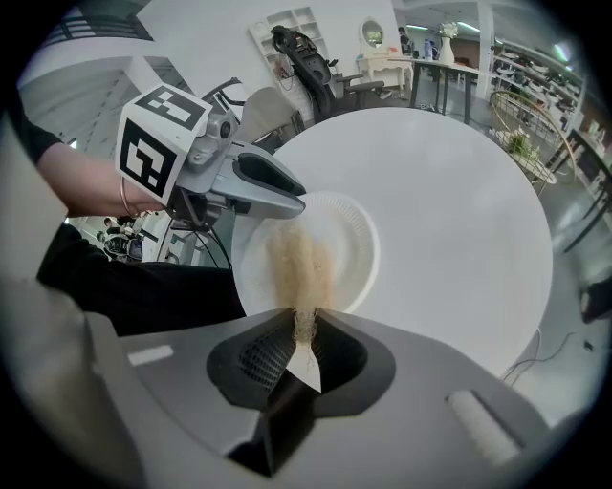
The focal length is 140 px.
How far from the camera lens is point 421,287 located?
106mm

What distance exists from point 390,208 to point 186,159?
199mm

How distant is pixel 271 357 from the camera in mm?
72

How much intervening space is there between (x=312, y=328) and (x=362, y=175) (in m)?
0.19

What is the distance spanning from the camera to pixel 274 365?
76mm

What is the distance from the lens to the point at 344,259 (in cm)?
13.4

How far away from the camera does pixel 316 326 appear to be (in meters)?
0.10

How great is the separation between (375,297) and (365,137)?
25.6 cm

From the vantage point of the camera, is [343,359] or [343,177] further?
[343,177]

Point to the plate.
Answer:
(352, 238)

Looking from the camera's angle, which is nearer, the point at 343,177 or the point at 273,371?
the point at 273,371

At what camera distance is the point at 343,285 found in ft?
0.43

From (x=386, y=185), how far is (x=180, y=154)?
0.669 feet

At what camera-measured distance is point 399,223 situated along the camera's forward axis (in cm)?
13.9

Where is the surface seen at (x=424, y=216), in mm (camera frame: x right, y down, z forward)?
(129, -24, 130)

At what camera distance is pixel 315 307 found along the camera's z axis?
10.7 cm

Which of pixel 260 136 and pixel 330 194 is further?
pixel 260 136

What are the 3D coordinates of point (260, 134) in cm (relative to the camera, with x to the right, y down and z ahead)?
(-26.7, -63.5, 75.1)
